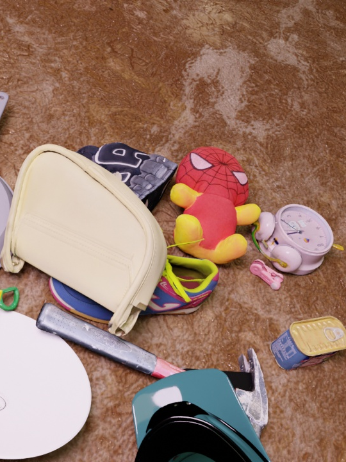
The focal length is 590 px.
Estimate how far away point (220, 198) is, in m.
0.902
